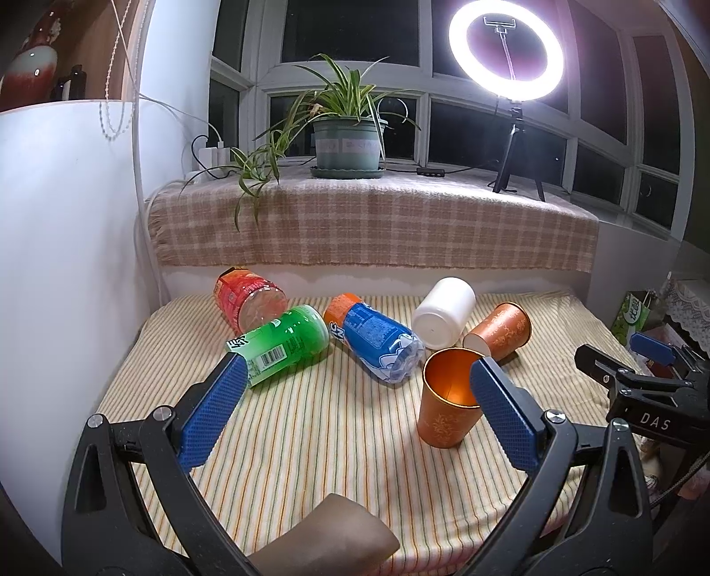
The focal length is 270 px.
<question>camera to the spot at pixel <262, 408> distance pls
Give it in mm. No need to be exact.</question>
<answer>~262 millimetres</answer>
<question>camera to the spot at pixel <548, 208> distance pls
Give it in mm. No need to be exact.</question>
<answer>~419 millimetres</answer>
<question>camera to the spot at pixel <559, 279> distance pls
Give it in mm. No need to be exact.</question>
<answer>~494 millimetres</answer>
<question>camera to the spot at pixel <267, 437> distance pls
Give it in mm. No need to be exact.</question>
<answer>~229 millimetres</answer>
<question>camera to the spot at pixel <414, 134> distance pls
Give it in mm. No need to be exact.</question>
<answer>~1079 millimetres</answer>
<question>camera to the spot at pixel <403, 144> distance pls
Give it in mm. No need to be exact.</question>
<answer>~1113 millimetres</answer>
